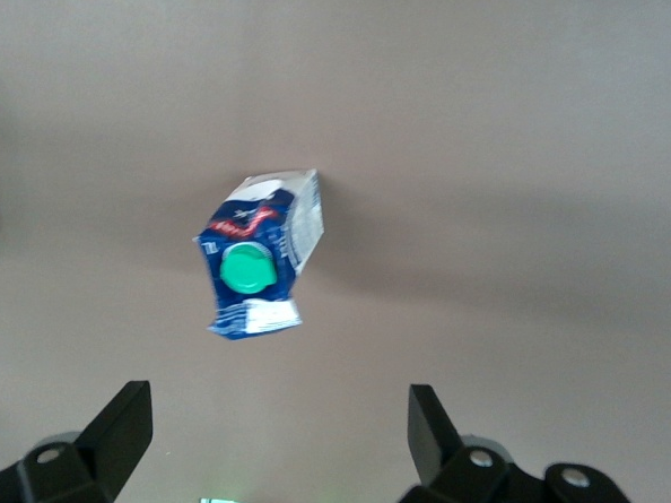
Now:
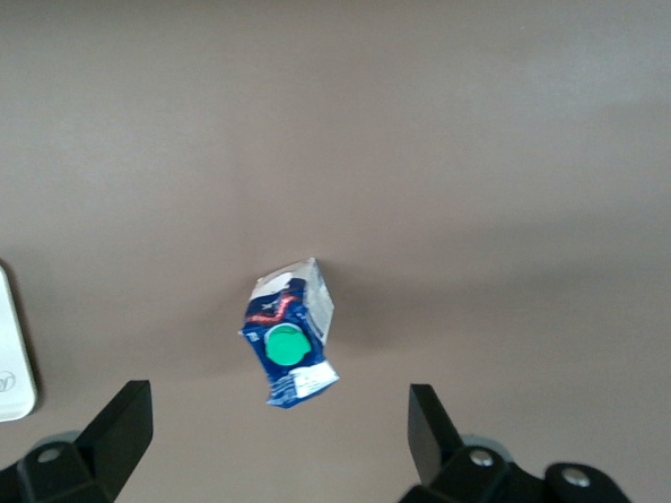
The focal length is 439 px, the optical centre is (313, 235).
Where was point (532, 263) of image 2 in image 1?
[562, 247]
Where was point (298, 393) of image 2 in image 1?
[248, 328]
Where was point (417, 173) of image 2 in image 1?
[468, 103]
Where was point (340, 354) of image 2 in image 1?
[317, 286]
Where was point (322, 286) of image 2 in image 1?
[316, 205]
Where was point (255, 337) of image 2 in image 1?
[213, 249]
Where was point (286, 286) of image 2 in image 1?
[269, 196]
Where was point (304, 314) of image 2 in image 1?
[279, 237]
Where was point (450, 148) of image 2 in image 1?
[518, 83]
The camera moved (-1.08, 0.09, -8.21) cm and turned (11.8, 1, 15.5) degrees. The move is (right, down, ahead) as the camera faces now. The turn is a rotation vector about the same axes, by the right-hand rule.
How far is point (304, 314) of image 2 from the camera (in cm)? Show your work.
Match in image 1: (279, 237)
Lens distortion: small
With the camera's turn undone = (279, 237) rotated by (-11.8, -1, -15.5) degrees = (285, 338)
Disparity in y = 338 - 314 = 24 px
Pixels from centre = 338 - 235 = 103 px
Depth = (focal length * move down - pixels from centre * move ahead) / disparity = (439 * 0.09 - 103 * (-8.21)) / 24 = (39.51 - (-845.63)) / 24 = 885.14 / 24 = 36.9 cm
